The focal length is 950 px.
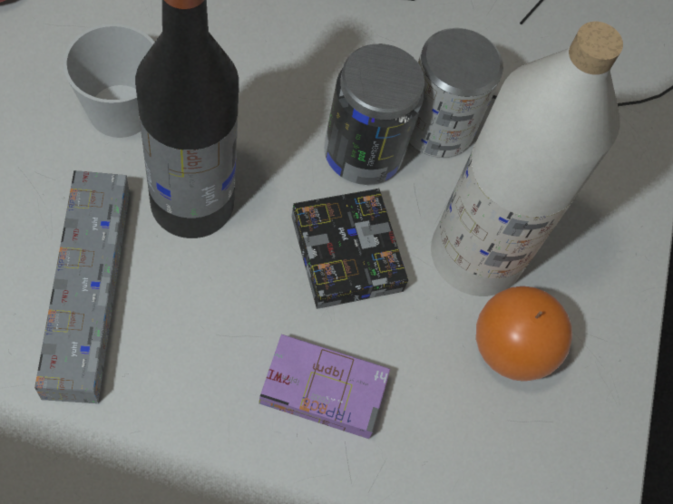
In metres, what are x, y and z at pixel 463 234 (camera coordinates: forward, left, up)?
(0.791, -0.105, 0.015)

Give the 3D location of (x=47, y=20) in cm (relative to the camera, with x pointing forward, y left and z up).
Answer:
(93.8, 28.4, 22.8)

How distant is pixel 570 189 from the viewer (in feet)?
2.276

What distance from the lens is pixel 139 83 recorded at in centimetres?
69.1

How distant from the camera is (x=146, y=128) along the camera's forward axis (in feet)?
2.358

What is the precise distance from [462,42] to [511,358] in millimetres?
283

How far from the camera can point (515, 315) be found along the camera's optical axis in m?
0.779

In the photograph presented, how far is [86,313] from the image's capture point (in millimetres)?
776

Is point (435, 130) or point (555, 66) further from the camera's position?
point (435, 130)

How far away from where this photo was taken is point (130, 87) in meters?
0.911

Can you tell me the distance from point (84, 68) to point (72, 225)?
0.156 metres

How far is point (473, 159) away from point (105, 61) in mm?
366

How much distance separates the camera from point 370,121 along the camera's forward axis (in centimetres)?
80.3

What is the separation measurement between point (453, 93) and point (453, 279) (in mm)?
164

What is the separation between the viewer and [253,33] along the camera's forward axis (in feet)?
3.152

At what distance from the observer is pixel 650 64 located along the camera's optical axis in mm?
1003

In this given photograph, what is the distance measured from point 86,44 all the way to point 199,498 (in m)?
0.410

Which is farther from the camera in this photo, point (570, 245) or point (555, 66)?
point (570, 245)

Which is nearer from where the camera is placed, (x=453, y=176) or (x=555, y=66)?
(x=555, y=66)

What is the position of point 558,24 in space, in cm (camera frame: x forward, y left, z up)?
(101.2, -23.5, 24.1)

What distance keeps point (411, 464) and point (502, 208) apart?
0.228 meters
